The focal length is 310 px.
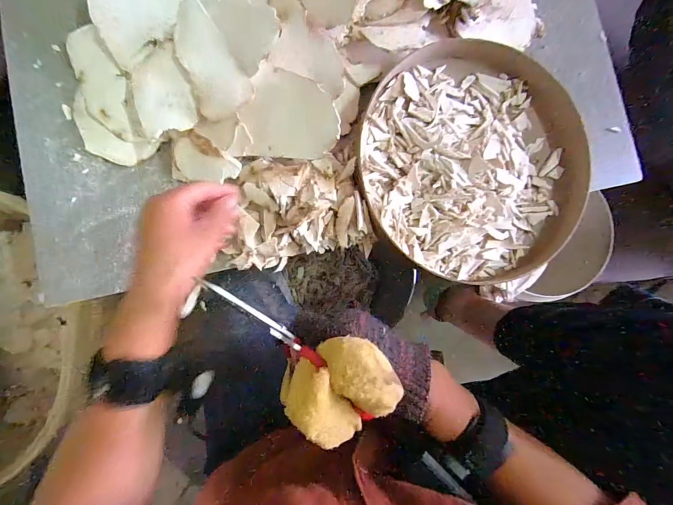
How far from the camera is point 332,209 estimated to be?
1.245ft

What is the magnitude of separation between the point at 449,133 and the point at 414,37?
0.410 ft

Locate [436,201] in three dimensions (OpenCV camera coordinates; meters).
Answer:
(0.129, -0.065, 0.405)

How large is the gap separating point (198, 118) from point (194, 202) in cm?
13.2

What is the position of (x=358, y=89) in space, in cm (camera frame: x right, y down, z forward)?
(2.9, -21.3, 41.1)

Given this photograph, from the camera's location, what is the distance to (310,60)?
371 mm

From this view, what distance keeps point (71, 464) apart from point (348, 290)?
2.146 ft

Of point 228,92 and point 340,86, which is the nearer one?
point 228,92

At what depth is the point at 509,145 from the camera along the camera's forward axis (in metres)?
0.41

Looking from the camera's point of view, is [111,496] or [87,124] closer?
[111,496]

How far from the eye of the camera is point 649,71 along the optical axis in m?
0.69

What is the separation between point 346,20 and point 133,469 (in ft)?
1.49

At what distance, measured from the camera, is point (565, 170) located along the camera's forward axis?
0.45 metres

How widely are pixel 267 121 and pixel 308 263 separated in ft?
1.75

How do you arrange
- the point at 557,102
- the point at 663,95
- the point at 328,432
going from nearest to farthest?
1. the point at 328,432
2. the point at 557,102
3. the point at 663,95

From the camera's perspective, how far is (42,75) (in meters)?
0.39

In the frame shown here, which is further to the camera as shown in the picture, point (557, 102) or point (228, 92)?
point (557, 102)

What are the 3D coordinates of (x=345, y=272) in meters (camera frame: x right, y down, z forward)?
(0.024, 0.054, 0.843)

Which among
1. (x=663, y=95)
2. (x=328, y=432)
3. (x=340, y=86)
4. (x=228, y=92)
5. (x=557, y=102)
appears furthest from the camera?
(x=663, y=95)

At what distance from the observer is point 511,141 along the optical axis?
1.336 ft

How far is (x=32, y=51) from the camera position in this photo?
1.270 feet

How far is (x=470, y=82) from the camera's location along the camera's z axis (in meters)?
0.43

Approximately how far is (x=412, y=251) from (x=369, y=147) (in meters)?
0.14
